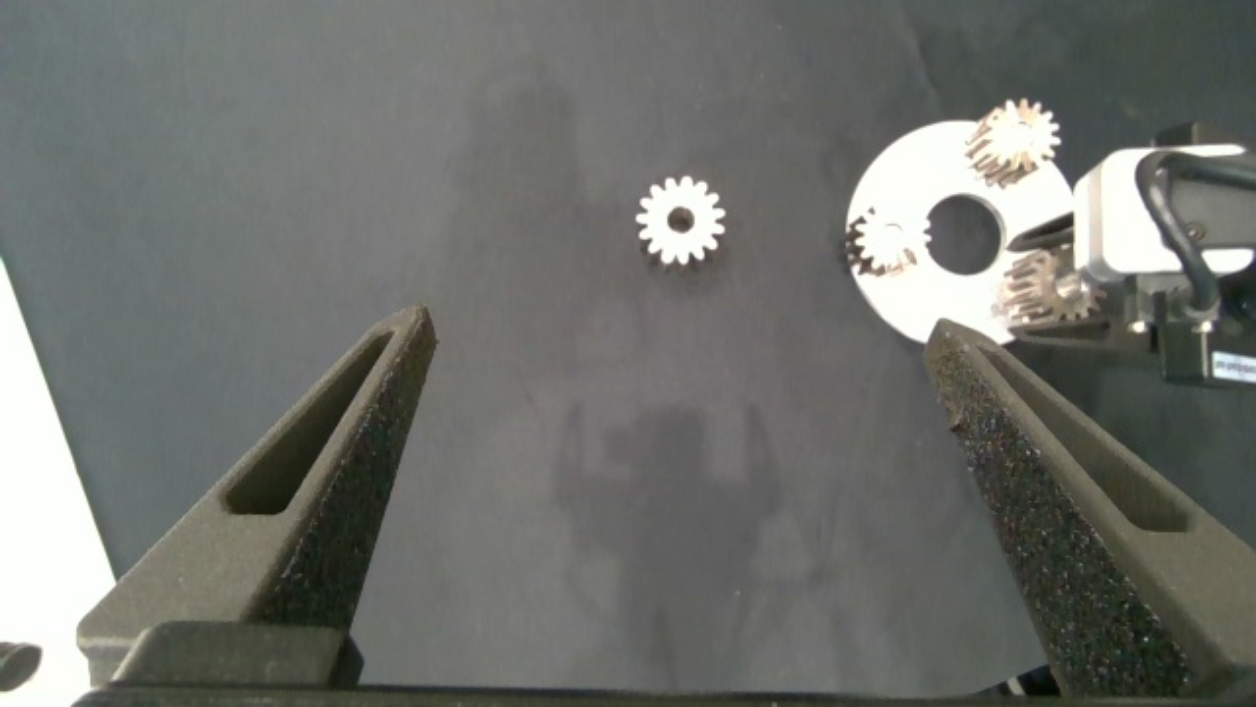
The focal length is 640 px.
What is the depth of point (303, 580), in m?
0.07
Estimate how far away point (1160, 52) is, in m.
0.40
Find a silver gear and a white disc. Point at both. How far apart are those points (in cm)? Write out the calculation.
Silver gear: pixel (681, 217), depth ≈ 39.1 cm
White disc: pixel (923, 173), depth ≈ 39.2 cm
Difference in the image plane ≈ 15.2 cm
Depth difference = 39.2 − 39.1 = 0.1 cm
Straight-line distance = √(difference in the image plane² + depth difference²) = √(15.2² + 0.1²) = 15.2 cm
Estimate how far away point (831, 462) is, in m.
0.39
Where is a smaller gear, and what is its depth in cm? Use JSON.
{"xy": [888, 238], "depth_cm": 36.2}
